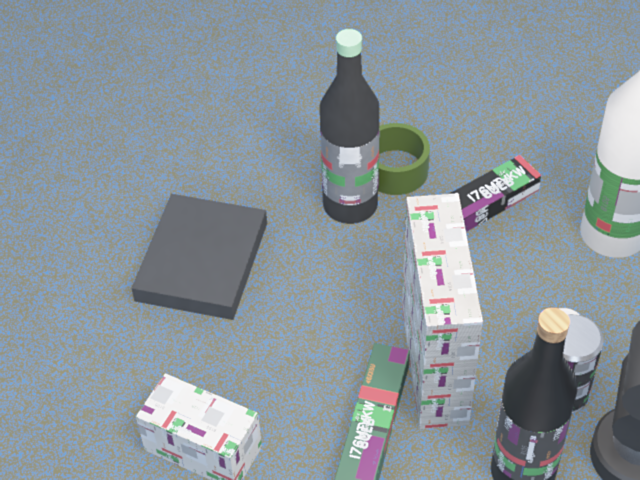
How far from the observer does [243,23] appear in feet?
6.47

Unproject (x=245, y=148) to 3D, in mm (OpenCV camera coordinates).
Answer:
(-106, -131, 1803)

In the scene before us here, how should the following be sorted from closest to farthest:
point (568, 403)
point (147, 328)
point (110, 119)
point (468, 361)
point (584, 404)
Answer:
point (568, 403) < point (468, 361) < point (584, 404) < point (147, 328) < point (110, 119)

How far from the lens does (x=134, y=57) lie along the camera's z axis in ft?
6.33

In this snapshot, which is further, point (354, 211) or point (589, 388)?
point (354, 211)

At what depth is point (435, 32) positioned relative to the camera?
1947mm

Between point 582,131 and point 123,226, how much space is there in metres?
0.66

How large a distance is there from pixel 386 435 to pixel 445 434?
8.4cm

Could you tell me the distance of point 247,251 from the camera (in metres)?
1.65

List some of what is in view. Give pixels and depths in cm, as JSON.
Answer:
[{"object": "box", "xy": [440, 311], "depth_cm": 135.0}]

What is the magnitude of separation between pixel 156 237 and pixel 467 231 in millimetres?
415

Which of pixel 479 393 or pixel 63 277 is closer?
pixel 479 393

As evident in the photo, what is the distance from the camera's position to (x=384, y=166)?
171.0 centimetres

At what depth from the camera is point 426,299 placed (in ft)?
4.46

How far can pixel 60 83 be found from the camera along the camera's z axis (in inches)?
74.64

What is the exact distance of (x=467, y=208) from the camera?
5.499 feet

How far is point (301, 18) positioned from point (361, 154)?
446 mm

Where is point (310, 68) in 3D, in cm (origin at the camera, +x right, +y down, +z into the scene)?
(-1.4, -25.9, 190.3)
